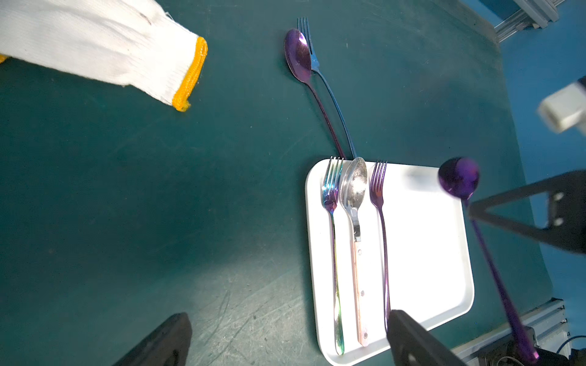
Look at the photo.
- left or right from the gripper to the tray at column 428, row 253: right
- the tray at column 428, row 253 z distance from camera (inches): 12.3
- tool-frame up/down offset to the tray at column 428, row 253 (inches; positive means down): 5.2
